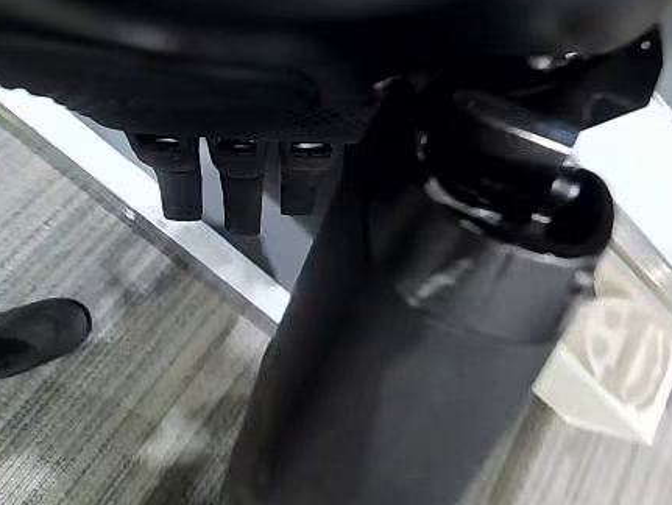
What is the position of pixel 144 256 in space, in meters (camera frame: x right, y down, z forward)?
(-0.233, 0.005, 0.560)

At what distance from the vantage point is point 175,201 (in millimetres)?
161

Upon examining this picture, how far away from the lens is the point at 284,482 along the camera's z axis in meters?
0.086

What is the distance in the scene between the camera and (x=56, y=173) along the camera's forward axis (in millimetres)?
529

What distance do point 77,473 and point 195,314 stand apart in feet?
0.694

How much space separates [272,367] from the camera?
87 mm

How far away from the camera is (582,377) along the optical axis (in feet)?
2.122

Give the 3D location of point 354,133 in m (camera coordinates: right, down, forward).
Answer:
(0.003, -0.021, 0.083)

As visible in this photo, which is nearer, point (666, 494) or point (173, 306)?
point (173, 306)

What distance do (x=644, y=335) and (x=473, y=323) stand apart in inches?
29.71

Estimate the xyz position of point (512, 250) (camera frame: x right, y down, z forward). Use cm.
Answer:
(2.1, 0.0, 5.8)

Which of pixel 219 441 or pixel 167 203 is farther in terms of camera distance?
pixel 219 441

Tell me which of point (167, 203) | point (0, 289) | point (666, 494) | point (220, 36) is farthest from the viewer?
point (666, 494)

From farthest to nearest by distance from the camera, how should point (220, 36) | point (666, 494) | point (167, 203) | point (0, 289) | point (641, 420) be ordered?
1. point (666, 494)
2. point (641, 420)
3. point (0, 289)
4. point (167, 203)
5. point (220, 36)

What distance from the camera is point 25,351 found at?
476 mm

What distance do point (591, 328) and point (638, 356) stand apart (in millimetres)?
82

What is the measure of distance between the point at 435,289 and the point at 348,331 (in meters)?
0.015

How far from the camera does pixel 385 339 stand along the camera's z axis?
6.8 centimetres

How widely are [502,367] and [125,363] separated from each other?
563 mm

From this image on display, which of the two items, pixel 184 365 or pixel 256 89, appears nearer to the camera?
pixel 256 89

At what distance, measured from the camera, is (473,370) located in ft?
0.224

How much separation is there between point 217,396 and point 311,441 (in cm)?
54.7

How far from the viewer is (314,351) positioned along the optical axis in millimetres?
76
